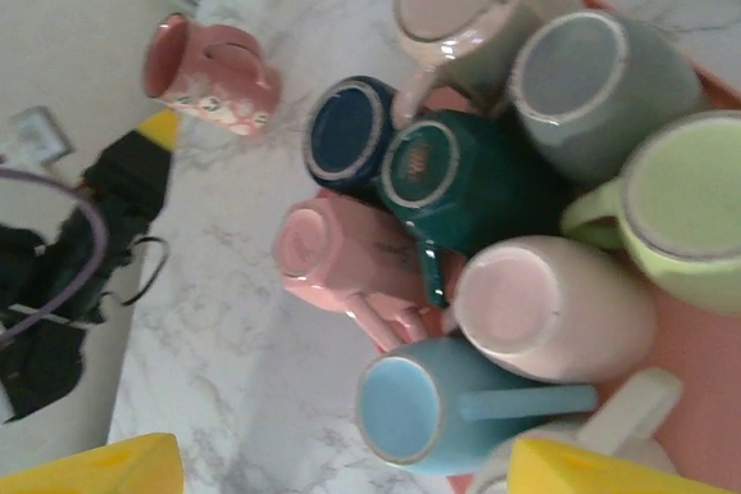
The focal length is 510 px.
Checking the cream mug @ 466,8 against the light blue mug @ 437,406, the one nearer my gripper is the light blue mug.
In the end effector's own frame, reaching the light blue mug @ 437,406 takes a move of 4.5 centimetres to the right, 9.3 centimetres down and 12.6 centimetres forward.
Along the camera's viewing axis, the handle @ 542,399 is 25.4 centimetres out.
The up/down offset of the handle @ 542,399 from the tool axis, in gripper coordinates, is 9.6 centimetres down.
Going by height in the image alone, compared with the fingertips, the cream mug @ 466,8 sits higher.
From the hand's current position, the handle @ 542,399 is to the right.
